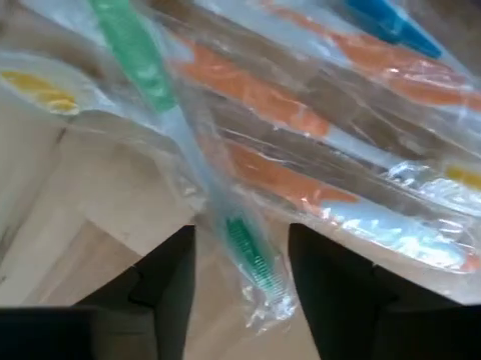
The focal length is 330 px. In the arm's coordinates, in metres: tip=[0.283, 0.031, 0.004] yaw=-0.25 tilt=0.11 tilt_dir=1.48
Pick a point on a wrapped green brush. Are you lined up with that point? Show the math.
Wrapped green brush: pixel (235, 245)
Going straight down, the gripper lands at: (245, 220)
Offset right in the picture ≈ -0.002 m
Offset up in the picture ≈ -0.011 m
Picture right, in the arm's axes = (cos(yaw), sin(yaw)) = (cos(-0.25), sin(-0.25)) = (0.969, -0.247)
Picture up, in the arm's axes = (-sin(yaw), cos(yaw)) = (0.247, 0.969)
Move = offset right × picture right + offset up × picture up = -0.002 × (0.969, -0.247) + (-0.011) × (0.247, 0.969) = (-0.005, -0.010) m
Target = tip + move = (0.283, 0.031) + (-0.005, -0.010) = (0.278, 0.021) m
Distance to move = √((-0.005)² + (-0.010)²) = 0.011 m
Lined up (within 0.02 m)? 0.011 < 0.02, so yes
